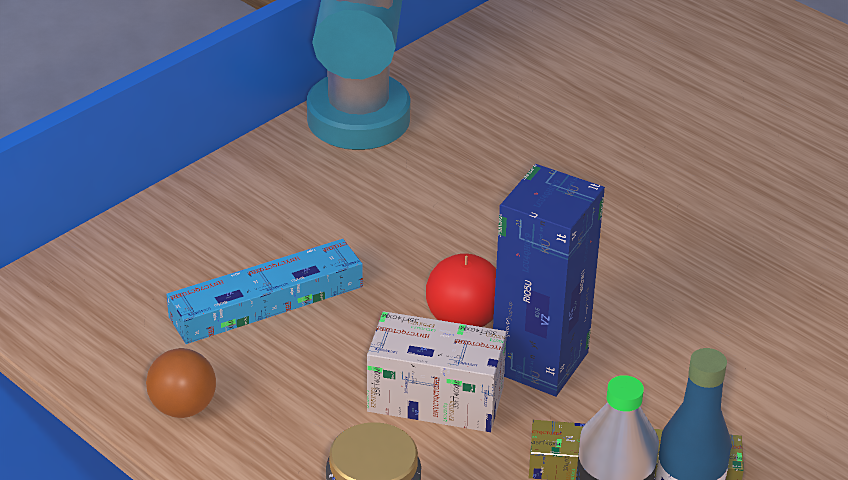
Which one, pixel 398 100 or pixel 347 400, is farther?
pixel 398 100

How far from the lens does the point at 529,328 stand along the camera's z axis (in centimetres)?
179.6

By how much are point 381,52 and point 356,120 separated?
0.100 m

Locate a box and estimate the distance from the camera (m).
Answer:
[264,290], 1.898 m

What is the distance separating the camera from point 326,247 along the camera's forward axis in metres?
1.954

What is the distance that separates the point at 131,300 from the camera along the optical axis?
6.343 feet

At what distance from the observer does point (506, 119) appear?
7.208 feet

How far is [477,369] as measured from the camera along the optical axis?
1750 mm

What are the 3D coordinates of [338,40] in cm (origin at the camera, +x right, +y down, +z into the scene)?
(-9.5, -22.1, 206.0)

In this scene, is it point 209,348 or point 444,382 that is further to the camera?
point 209,348

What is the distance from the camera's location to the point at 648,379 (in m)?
1.854

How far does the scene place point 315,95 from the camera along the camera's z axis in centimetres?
216.7

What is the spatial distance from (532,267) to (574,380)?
0.160 meters

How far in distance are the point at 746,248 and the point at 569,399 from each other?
12.42 inches

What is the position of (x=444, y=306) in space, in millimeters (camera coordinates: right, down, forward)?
(21, 67, 1866)

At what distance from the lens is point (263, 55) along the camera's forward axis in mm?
2129

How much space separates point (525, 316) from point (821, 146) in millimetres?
555

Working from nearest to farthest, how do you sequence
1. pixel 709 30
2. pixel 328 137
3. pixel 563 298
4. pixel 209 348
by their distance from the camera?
pixel 563 298 < pixel 209 348 < pixel 328 137 < pixel 709 30
